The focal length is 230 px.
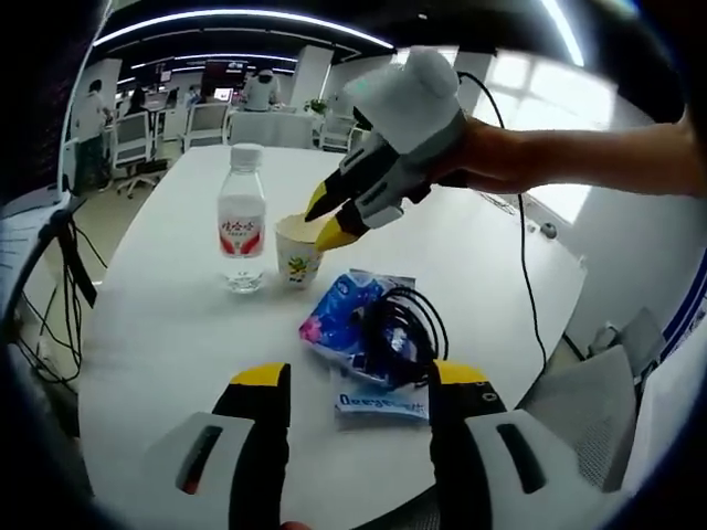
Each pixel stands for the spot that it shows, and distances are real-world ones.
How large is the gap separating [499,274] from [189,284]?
0.64 m

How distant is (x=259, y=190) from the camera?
8.26 inches

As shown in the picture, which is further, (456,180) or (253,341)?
(253,341)

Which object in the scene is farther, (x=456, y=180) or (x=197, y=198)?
(x=197, y=198)

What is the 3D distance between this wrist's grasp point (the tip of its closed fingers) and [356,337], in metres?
0.11

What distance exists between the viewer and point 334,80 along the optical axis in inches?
175.79

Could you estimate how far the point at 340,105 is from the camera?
437.8 centimetres

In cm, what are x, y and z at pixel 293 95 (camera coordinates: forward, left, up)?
(416.5, 154.3, 384.8)

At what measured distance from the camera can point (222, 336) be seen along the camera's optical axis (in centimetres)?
21.2

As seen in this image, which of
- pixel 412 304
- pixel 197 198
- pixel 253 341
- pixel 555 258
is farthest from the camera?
pixel 555 258

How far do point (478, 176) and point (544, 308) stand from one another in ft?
1.63

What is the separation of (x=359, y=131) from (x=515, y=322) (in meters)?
3.39

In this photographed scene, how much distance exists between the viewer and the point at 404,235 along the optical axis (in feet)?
1.72

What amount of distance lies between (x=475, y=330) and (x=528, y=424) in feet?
1.04

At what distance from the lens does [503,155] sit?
14.2cm

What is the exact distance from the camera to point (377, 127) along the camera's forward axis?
13.9cm

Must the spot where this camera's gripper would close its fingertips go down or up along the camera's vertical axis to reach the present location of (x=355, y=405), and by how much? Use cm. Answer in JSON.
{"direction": "down", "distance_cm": 7.3}

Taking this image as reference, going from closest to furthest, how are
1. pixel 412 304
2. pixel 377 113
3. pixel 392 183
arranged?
pixel 377 113 → pixel 392 183 → pixel 412 304

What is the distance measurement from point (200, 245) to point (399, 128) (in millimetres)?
335

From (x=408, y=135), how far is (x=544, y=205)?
103.78 inches

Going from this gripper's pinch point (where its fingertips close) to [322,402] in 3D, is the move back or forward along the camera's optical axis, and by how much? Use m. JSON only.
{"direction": "forward", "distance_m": 0.067}

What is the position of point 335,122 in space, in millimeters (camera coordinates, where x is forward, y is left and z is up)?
(2914, 367, 2043)

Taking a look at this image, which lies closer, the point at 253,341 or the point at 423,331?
the point at 253,341

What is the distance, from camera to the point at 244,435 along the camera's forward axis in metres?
0.05

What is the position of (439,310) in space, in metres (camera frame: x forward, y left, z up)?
(0.347, -0.123, -0.074)

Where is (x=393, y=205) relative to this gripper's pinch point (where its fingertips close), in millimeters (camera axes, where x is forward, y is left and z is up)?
(60, -29, 97)

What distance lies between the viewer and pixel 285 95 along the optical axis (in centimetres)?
422.8
